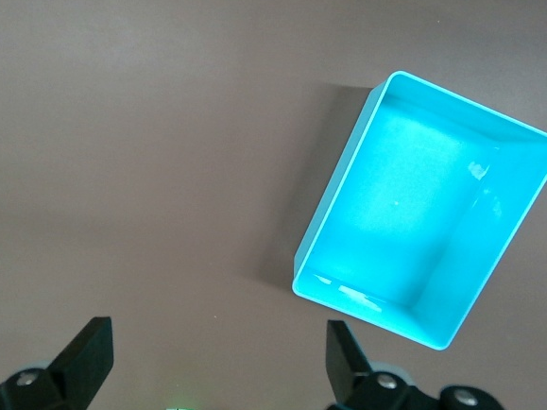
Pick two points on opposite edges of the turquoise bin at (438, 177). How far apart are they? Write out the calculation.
Physical span: about 32.4 cm
Opposite edges: (372, 322), (473, 102)
Span in pixels = sqrt((473 - 372)^2 + (322 - 102)^2) = 242 px
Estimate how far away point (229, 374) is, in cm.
64.6
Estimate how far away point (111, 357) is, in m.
0.150
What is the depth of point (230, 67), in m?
0.548
